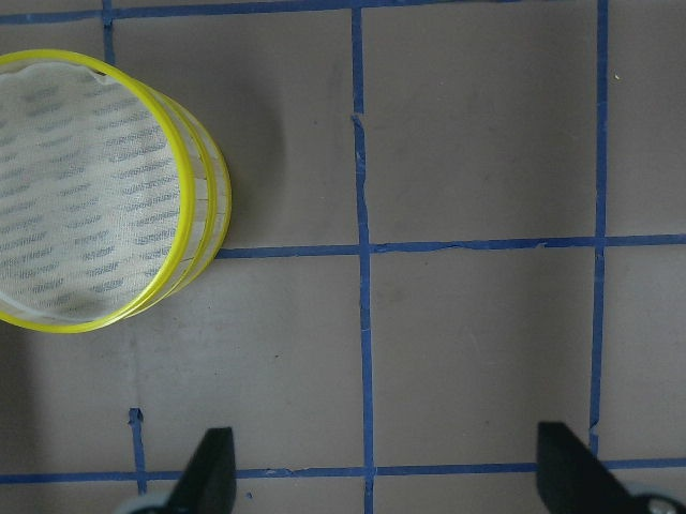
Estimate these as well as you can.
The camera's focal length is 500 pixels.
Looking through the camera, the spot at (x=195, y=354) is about 52.2 cm away.
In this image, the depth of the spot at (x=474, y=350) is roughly 51.6 cm.
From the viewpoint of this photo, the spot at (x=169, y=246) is 42.0 cm away.
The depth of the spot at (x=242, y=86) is 48.9 cm.
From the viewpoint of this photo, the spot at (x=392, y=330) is 51.5 cm away.
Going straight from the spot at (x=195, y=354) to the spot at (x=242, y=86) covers 27.8 cm.
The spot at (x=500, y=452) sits 52.9 cm from the camera.
